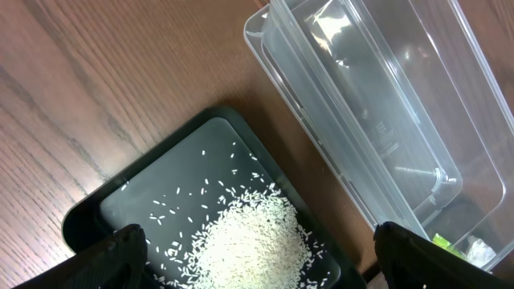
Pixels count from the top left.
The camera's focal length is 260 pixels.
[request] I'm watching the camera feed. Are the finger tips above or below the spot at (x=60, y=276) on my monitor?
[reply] above
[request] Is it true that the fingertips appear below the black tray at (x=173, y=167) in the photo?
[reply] yes
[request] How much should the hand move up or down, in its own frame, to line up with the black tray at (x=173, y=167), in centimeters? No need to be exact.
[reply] down: 7
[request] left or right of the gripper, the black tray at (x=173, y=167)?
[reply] left
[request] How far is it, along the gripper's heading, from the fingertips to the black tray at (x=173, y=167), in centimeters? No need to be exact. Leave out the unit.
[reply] 16
